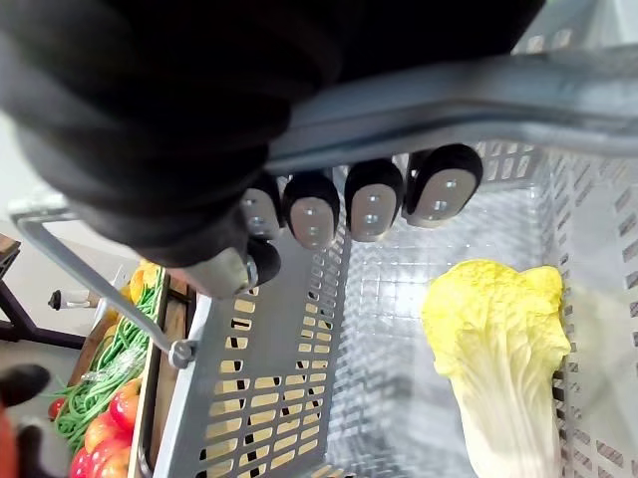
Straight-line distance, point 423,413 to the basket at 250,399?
159 millimeters
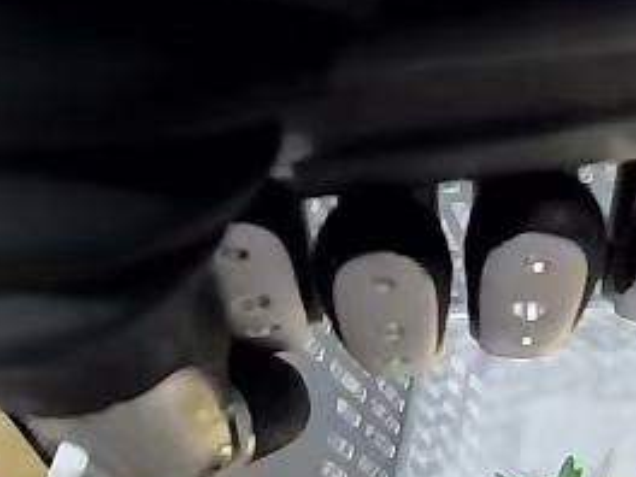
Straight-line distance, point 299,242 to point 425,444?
303 millimeters
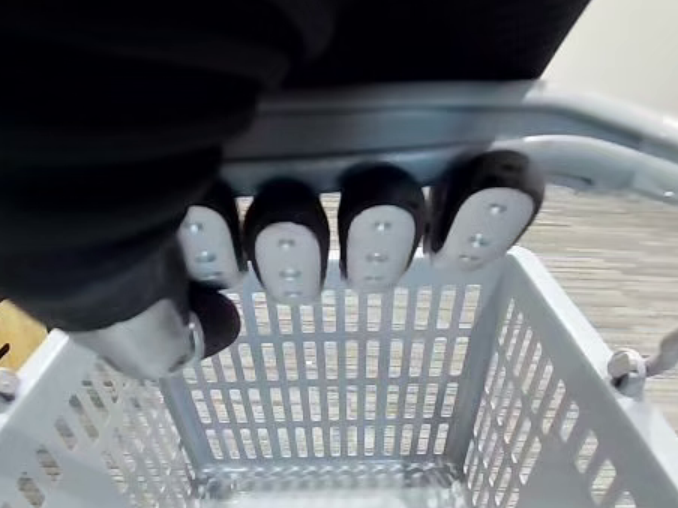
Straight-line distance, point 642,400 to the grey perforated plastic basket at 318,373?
203 millimeters
